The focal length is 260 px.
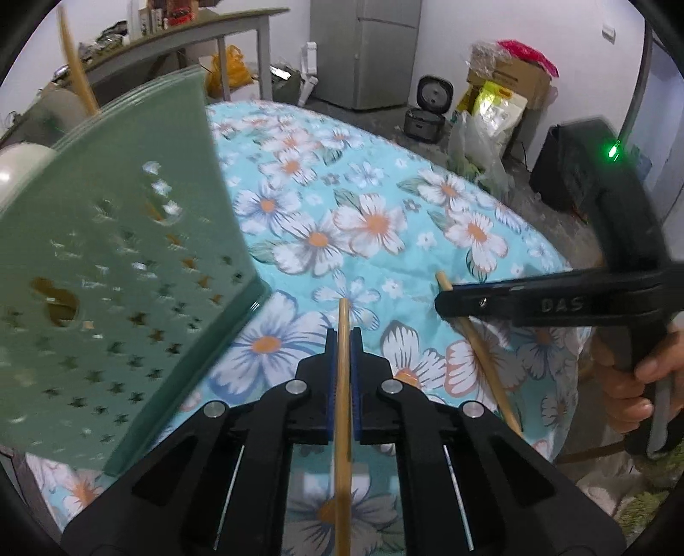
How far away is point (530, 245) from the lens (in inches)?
8.60

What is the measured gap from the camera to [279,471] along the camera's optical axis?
43mm

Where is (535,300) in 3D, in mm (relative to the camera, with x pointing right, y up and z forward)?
(87, -13, 96)

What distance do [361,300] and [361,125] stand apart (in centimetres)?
168.1

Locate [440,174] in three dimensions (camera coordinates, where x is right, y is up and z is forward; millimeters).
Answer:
(109, 112, 271)

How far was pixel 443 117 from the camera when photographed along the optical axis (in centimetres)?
138.5

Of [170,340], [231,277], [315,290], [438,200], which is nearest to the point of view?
[170,340]

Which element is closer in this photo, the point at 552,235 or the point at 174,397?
the point at 174,397

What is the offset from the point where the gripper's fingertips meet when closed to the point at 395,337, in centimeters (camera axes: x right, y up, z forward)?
(3.2, -0.5, 2.7)

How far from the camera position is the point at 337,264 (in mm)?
188

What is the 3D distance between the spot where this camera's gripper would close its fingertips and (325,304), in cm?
4.2

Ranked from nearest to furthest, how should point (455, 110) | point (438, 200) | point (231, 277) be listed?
point (231, 277) < point (438, 200) < point (455, 110)

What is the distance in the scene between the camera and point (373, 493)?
0.10 meters

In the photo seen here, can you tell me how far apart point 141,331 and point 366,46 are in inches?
76.18

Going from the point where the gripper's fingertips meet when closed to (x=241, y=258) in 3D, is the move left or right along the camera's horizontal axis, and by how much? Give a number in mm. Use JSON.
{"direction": "left", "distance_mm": 57}

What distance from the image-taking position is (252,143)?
29.0 cm

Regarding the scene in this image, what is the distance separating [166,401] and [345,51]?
202.7cm

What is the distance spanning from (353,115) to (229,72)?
3.008 feet

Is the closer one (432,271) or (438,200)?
(432,271)

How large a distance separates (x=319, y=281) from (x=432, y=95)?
5.590 feet

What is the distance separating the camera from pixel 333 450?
11.6 cm

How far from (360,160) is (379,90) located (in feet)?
6.08

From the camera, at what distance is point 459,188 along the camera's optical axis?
25.9 centimetres

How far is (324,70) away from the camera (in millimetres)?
1561

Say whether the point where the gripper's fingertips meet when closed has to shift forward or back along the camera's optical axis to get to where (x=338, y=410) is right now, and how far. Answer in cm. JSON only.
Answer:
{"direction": "back", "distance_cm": 3.0}

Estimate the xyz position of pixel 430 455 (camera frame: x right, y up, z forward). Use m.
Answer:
(0.020, -0.042, 0.047)

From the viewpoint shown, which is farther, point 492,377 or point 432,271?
point 432,271
